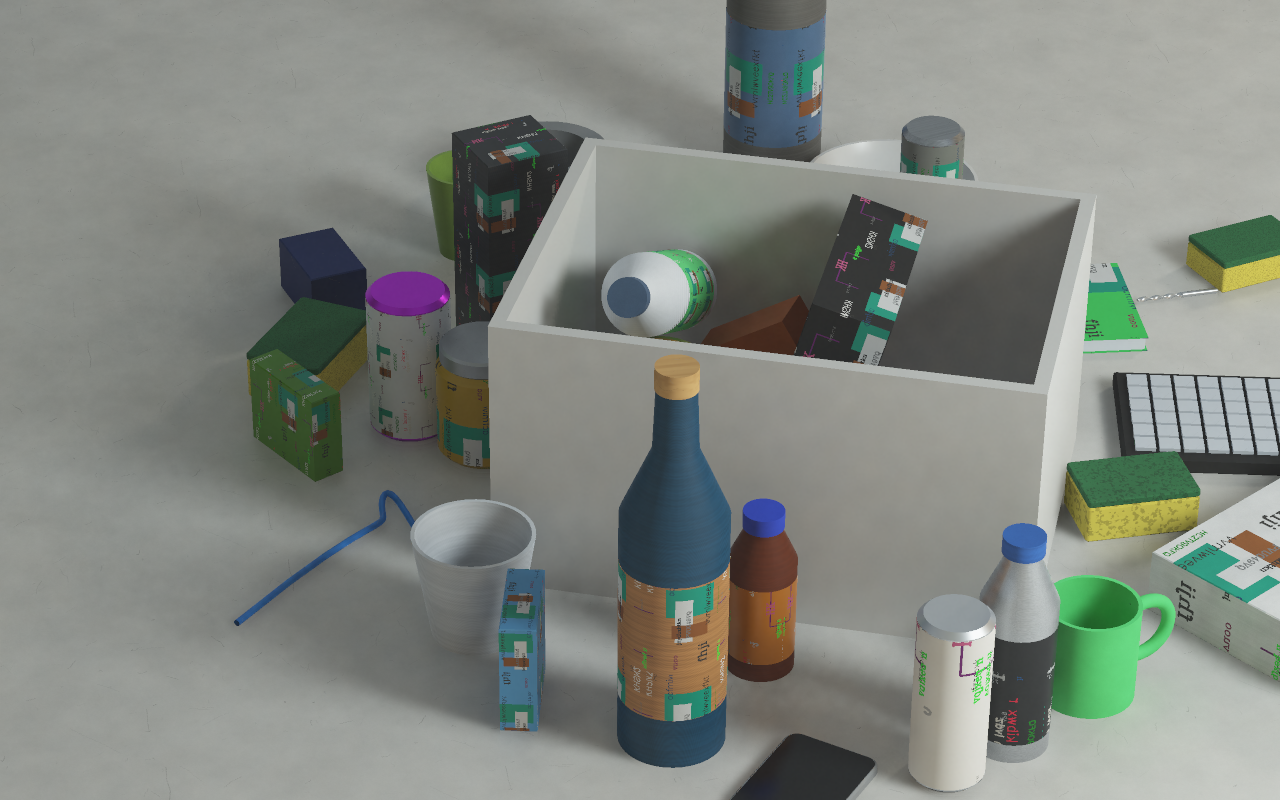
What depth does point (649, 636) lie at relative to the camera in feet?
7.907

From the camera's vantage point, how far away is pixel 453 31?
11.330 feet

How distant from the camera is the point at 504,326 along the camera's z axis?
254.0cm

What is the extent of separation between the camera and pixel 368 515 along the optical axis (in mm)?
2729

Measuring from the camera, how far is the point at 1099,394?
113.75 inches

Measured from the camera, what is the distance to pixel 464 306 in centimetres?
293.8

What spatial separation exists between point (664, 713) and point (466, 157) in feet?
1.981

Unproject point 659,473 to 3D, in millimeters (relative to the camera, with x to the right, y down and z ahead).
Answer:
(13, 49, 2362)

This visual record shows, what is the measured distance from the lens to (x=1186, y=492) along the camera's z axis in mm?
2699

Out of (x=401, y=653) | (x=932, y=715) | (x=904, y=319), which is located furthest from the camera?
(x=904, y=319)

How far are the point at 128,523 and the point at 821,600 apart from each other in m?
0.538

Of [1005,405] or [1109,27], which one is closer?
[1005,405]

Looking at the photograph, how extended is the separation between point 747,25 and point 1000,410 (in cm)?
73.1

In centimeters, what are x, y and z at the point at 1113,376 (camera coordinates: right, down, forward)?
(38.4, -1.9, 289.3)

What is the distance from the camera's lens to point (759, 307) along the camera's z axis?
9.256 ft

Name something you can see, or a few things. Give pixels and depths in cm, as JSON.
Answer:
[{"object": "block", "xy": [322, 269], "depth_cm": 295.7}, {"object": "sponge", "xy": [1131, 496], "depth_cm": 269.3}]

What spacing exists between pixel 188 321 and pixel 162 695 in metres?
0.526

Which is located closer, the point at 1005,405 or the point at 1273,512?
the point at 1005,405
